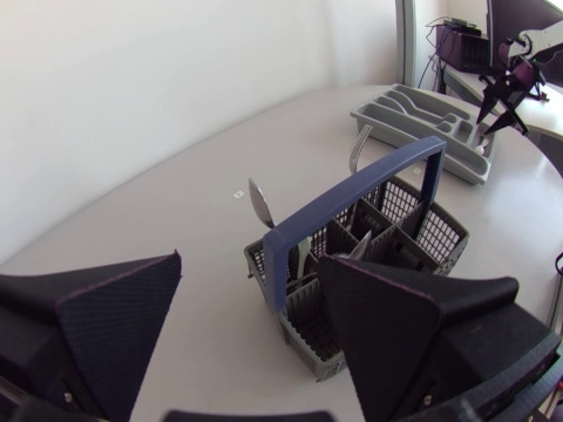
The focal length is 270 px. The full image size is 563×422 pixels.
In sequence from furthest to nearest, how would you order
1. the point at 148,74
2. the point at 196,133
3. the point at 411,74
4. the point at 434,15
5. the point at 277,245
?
the point at 434,15
the point at 411,74
the point at 196,133
the point at 148,74
the point at 277,245

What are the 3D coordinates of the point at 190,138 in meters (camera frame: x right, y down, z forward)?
(-0.249, -0.199, 0.684)

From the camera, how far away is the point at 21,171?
396 millimetres

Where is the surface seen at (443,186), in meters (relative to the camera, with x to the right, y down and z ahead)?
(0.333, -0.042, 0.468)

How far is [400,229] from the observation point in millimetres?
282

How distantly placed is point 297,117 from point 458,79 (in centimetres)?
88.4

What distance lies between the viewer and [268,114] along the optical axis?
76.4 centimetres

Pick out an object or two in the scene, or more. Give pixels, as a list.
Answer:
- spoon (259, 203)

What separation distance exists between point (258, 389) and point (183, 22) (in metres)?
0.74

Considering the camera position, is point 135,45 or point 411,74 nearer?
point 135,45

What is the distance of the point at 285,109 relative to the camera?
77.4cm

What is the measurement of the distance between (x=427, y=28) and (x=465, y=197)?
1.37 m

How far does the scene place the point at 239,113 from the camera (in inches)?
29.29

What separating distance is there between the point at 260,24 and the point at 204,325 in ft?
2.47

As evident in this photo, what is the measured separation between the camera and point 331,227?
31.3 centimetres

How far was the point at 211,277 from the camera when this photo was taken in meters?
0.40

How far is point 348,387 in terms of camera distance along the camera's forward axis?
26.2 cm

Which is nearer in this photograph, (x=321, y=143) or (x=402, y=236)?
(x=402, y=236)
